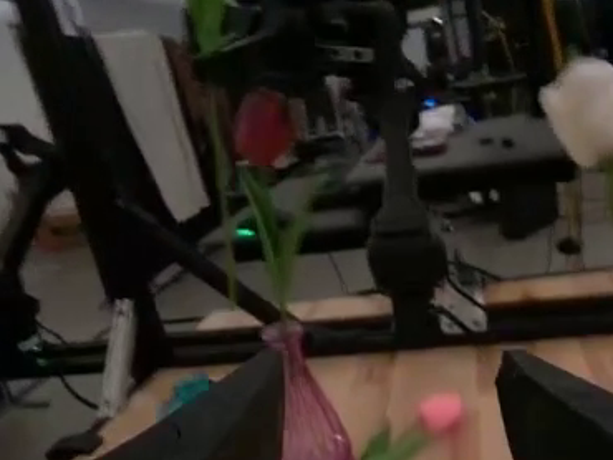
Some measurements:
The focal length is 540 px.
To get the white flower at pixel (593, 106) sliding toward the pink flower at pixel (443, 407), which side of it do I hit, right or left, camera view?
Right.
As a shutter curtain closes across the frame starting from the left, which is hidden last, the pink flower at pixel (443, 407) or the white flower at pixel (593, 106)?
The white flower.
